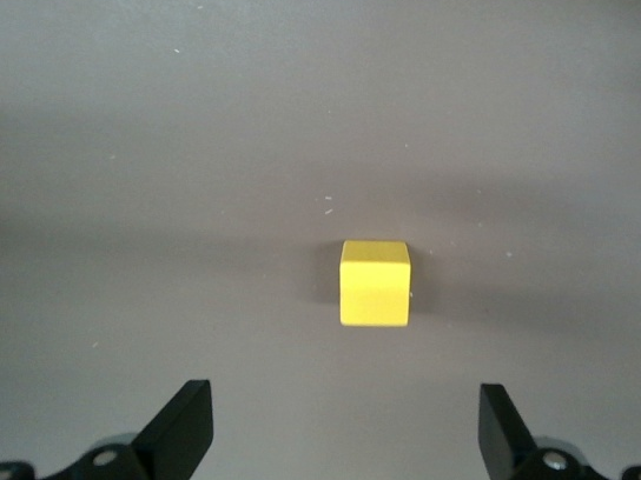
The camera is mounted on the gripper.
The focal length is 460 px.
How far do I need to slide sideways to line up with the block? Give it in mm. right by 9 millimetres
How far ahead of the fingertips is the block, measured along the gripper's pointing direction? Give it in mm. 160 millimetres
